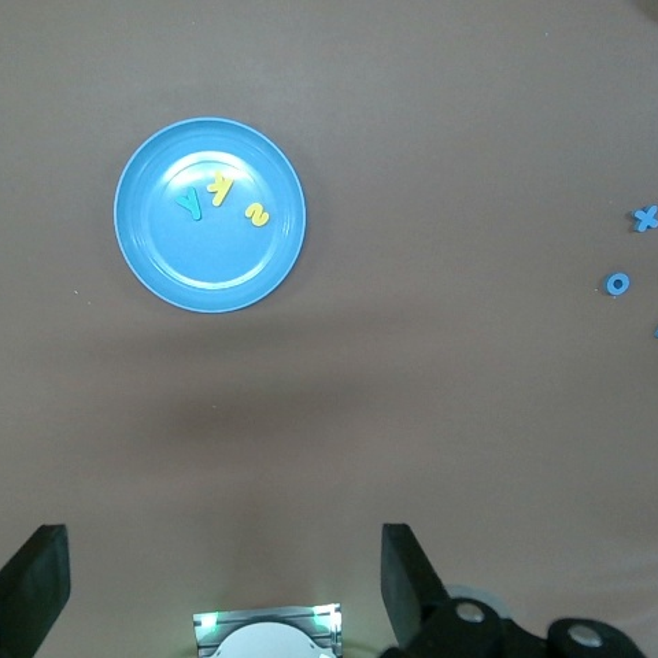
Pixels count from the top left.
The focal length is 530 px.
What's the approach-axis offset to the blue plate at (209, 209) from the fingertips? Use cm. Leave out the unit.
41.2

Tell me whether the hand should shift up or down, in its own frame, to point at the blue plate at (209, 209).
up

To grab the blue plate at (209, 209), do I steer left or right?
left

